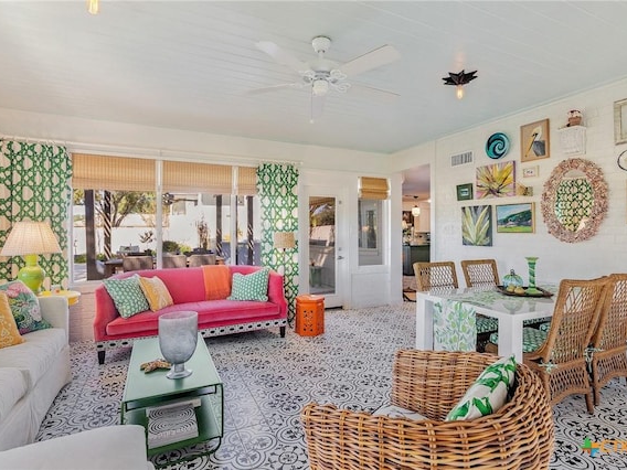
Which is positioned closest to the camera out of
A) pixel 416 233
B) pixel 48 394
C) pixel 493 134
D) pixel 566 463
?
pixel 566 463

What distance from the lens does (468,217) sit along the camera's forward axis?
458 centimetres

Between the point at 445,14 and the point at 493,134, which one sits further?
the point at 493,134

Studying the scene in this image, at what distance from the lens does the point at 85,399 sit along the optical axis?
2716 mm

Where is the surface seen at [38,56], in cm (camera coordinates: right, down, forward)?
(-216, -140, 275)

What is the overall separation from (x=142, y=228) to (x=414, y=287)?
5602 mm

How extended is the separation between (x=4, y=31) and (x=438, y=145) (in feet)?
15.9

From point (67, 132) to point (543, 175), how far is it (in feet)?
18.1

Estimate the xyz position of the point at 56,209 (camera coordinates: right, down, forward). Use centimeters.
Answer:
(-304, -31, 413)

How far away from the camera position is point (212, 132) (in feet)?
15.9

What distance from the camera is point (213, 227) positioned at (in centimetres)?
512

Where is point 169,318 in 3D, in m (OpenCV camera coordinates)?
(-0.96, 0.55, 2.30)

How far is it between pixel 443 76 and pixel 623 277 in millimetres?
2120

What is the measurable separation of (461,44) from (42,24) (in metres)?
2.92

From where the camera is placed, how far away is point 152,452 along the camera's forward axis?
1908 mm

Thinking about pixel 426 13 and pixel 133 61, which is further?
pixel 133 61

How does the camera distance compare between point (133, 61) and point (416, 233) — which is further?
point (416, 233)

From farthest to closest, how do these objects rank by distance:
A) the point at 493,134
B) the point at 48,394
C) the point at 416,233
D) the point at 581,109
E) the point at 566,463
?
the point at 416,233 → the point at 493,134 → the point at 581,109 → the point at 48,394 → the point at 566,463

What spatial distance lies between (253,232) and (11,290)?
2.98 metres

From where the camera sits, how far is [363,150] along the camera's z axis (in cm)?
590

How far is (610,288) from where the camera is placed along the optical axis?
234 cm

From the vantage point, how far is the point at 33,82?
3.21m

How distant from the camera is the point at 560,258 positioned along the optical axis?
141 inches
